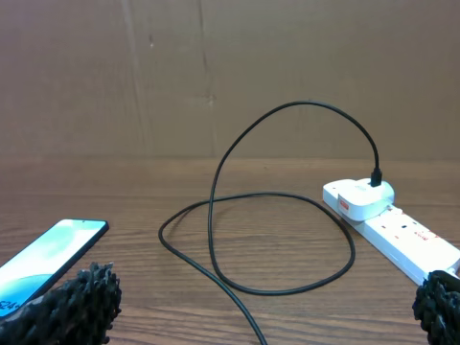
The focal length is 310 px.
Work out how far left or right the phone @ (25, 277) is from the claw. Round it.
left: 28 centimetres
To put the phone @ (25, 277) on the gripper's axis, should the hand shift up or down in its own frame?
down
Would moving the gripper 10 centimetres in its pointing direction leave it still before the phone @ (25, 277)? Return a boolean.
true
